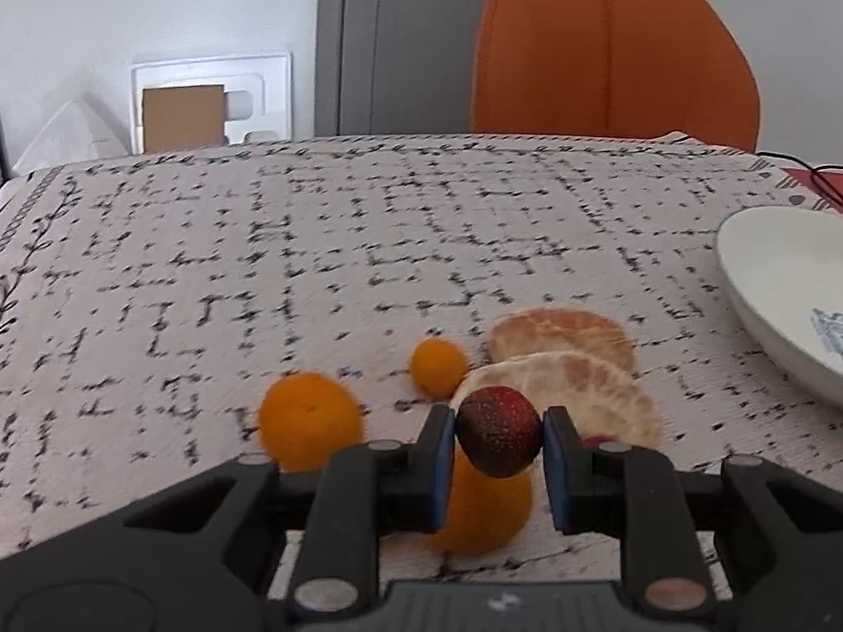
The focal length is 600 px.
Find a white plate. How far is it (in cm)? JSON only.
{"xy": [839, 303], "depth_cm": 34.8}
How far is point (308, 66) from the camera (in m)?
1.518
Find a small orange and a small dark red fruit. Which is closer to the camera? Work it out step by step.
Small orange: at (309, 415), depth ≈ 19.2 cm
Small dark red fruit: at (497, 425), depth ≈ 14.5 cm
Compare the depths: 14.5 < 19.2
Closer: small dark red fruit
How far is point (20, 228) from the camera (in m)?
0.303
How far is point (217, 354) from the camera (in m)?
0.242
